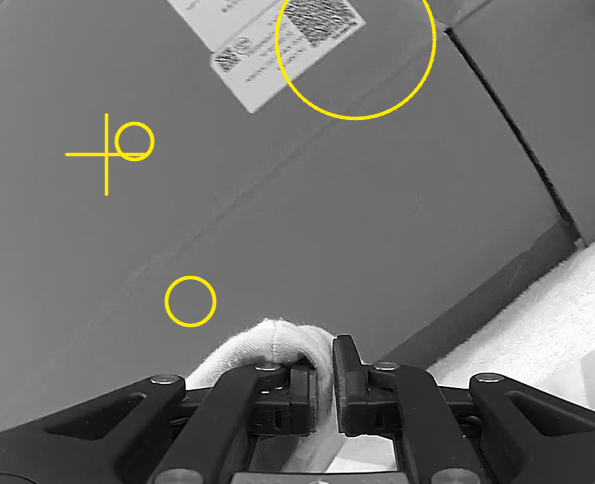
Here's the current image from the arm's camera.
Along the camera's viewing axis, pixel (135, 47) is 25 cm out.
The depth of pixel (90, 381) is 32 cm.
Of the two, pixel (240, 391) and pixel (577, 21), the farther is pixel (577, 21).
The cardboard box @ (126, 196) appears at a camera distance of 28 cm.
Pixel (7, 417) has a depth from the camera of 33 cm.
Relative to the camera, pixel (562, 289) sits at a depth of 23 cm.
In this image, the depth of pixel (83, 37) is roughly 25 cm.
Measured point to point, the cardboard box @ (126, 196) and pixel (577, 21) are 32 cm apart.
